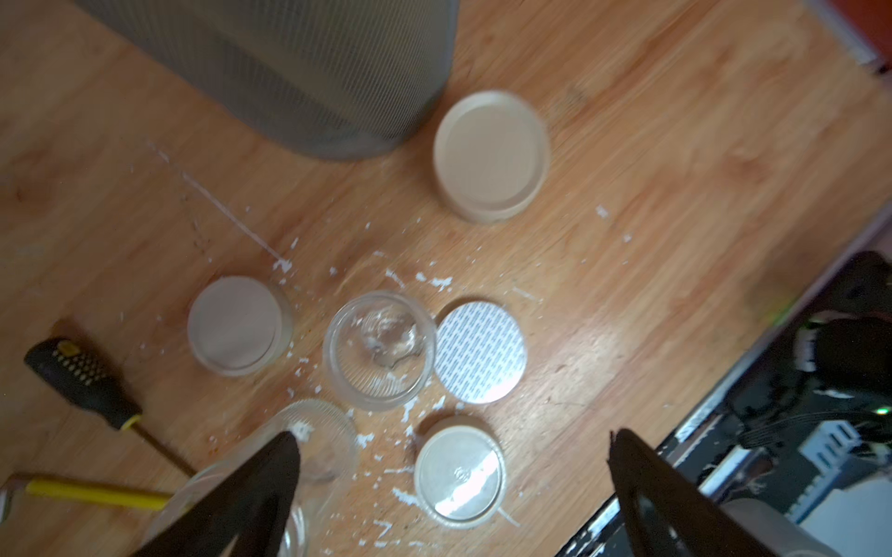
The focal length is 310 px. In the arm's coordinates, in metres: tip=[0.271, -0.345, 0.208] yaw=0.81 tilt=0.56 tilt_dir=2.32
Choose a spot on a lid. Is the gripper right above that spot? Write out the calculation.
Lid: at (490, 144)
Spot straight below the gripper: (443, 349)
Offset right in the picture ~ 0.032 m
Offset up in the picture ~ 0.141 m
Picture right, in the arm's axes = (cos(yaw), sin(yaw)) = (cos(0.81), sin(0.81)) = (0.689, 0.724)
Picture up, in the arm's axes = (-sin(yaw), cos(yaw)) = (-0.724, 0.689)
Move = offset right * picture right + offset up * picture up = 0.032 * (0.689, 0.724) + 0.141 * (-0.724, 0.689) = (-0.080, 0.120) m
New position = tip + move = (0.271, -0.345) + (-0.080, 0.120) = (0.191, -0.225) m
Distance to move = sqrt((-0.080)**2 + 0.120**2) = 0.144 m
Lined up (within 0.02 m)? 0.144 >= 0.02, so no
